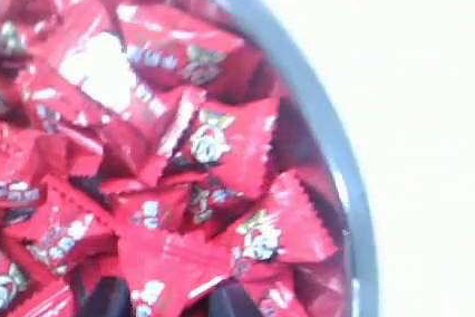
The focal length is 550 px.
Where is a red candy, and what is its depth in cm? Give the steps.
Pixel: (174, 47)
Edges: (121, 27), (247, 83)
Apparent size = √((247 - 121)² + (83 - 27)²) = 138 px
Physical size ≈ 3.8 cm
Distance = focal length · physical size / apparent size = 550 · 3.8 / 138 = 15.1 cm
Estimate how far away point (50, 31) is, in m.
0.146
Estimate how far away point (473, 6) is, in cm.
18.6
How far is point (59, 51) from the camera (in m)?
0.145
